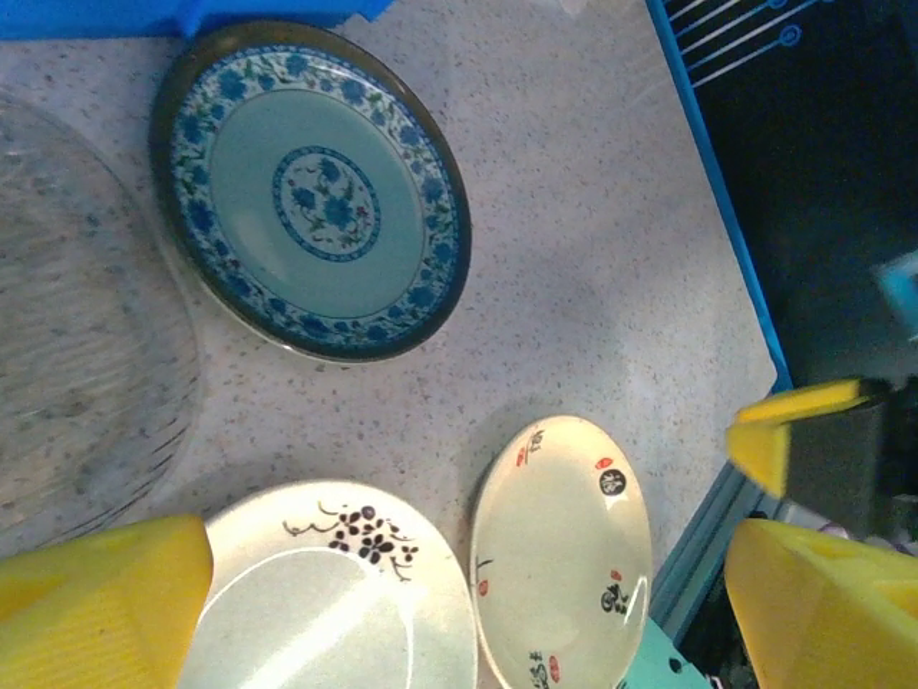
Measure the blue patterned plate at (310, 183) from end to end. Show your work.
Actual size ~ 14.7 cm
Endpoints: (211, 35), (413, 345)
Apparent size = sqrt((413 - 211)**2 + (345 - 35)**2) = 370 px
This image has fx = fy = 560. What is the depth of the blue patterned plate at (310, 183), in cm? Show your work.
Distance = focal length * actual size / apparent size = 560 * 14.7 / 370 = 22.2 cm
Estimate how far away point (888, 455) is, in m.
0.24
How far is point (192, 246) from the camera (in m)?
0.20
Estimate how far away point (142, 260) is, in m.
0.20
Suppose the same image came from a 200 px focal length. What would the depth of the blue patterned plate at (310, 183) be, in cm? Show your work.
Distance = focal length * actual size / apparent size = 200 * 14.7 / 370 = 7.9 cm
